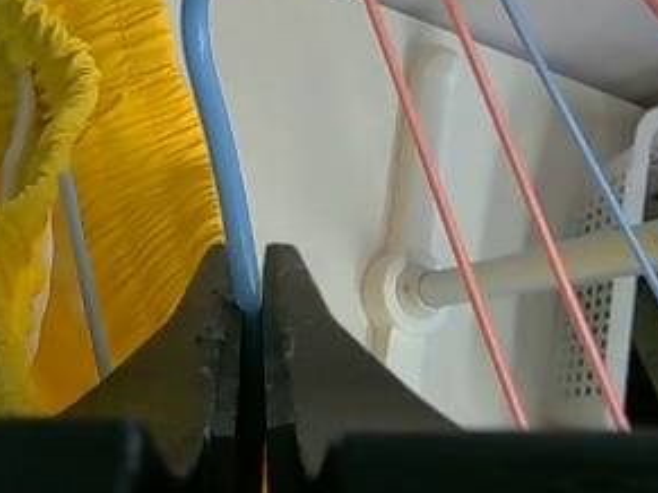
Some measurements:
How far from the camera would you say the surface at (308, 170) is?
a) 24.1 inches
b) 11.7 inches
a
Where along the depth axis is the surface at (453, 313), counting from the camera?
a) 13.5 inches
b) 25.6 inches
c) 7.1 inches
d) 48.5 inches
b
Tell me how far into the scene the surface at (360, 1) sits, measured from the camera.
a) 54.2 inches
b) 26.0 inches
b
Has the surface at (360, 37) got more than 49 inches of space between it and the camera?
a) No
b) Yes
a
